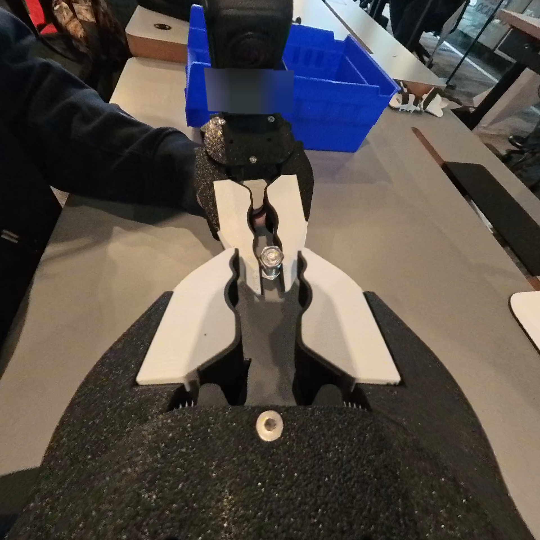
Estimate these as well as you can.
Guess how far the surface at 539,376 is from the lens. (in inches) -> 9.4
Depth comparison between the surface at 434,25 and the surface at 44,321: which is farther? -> surface at 434,25
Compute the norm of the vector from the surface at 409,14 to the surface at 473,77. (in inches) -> 63.9
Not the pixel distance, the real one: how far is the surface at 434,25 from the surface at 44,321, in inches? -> 151.7
